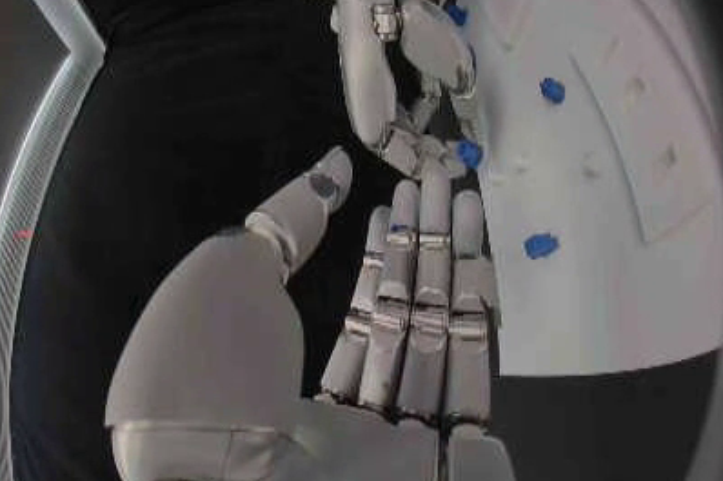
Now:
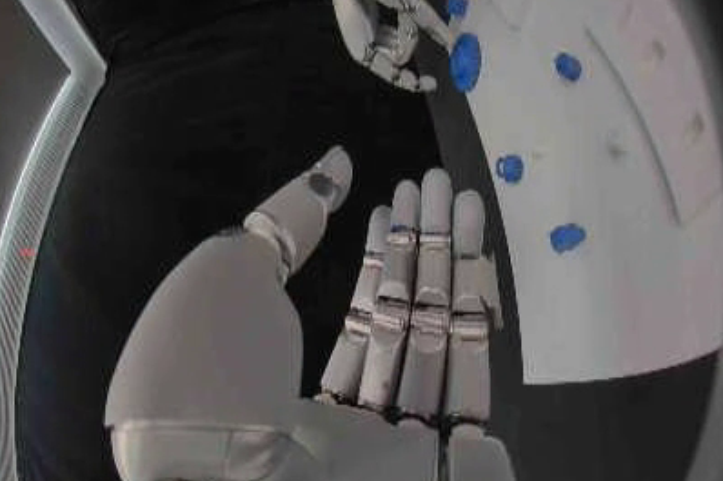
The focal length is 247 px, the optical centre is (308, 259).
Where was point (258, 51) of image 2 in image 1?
[260, 41]
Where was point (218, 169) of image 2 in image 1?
[217, 157]
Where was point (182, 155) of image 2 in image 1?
[181, 140]
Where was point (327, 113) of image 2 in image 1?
[326, 107]
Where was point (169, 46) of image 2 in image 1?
[171, 30]
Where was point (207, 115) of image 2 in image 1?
[207, 102]
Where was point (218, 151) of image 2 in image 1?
[217, 138]
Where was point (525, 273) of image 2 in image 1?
[504, 275]
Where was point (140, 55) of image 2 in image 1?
[141, 37]
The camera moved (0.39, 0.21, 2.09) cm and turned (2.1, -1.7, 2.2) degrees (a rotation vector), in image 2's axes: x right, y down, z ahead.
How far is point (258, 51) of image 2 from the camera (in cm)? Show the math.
In image 1: (260, 41)
Lens distortion: too large to triangulate
Estimated depth: about 89.7 cm
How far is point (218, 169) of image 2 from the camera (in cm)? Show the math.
In image 1: (217, 157)
Lens distortion: too large to triangulate
Estimated depth: about 75.8 cm
